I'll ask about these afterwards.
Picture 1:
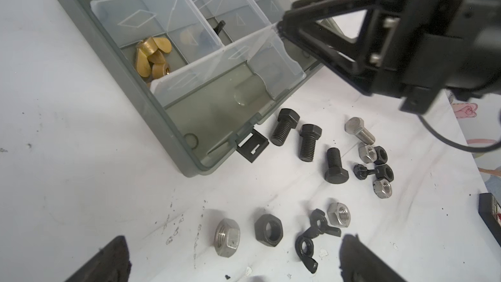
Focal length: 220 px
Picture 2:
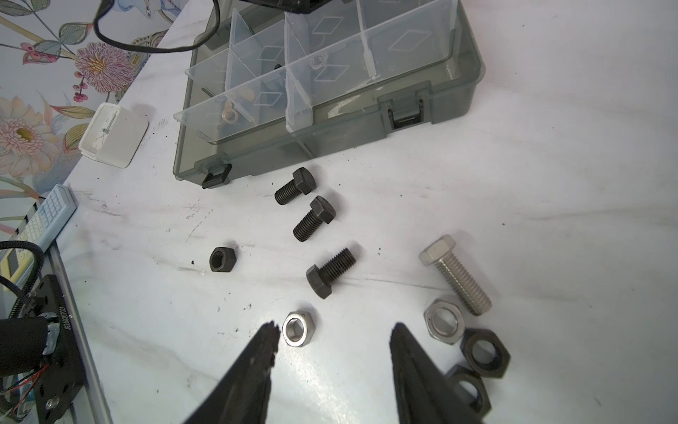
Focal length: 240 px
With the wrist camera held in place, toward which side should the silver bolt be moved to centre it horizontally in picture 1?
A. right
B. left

B

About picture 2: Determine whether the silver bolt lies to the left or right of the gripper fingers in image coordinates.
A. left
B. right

B

